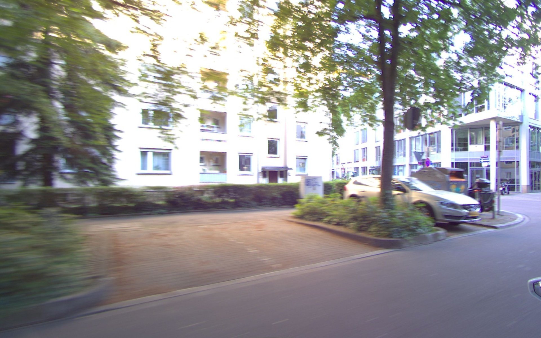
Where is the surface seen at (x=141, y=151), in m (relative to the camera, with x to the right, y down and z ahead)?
(-8.31, -1.22, 17.65)

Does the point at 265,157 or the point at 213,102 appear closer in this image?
the point at 213,102

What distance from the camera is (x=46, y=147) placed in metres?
9.75

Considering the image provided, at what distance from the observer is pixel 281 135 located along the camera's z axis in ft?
74.6

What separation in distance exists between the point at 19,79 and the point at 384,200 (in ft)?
37.0

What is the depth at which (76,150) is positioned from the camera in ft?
34.2

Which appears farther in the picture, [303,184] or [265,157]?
[265,157]

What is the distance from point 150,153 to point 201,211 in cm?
952

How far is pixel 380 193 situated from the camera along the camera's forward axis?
7.21 m

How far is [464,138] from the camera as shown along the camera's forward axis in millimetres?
35342

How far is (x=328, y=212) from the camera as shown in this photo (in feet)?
28.8

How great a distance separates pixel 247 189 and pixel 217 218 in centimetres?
341

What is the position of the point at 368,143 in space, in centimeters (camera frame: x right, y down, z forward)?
(1612, -450, 4660)

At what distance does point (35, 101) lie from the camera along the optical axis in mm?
9162

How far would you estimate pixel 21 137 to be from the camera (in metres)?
11.7

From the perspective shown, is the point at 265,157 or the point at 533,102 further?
the point at 533,102

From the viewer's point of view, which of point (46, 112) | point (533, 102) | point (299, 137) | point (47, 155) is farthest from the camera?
point (533, 102)

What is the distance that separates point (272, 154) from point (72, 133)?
13.9m

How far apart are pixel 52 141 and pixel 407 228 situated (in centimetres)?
1157

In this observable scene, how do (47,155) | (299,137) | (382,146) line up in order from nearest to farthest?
(382,146) < (47,155) < (299,137)

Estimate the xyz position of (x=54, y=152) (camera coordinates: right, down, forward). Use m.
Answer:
(-7.69, -0.64, 9.78)

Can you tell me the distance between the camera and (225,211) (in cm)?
1031

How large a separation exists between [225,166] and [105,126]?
8.94m
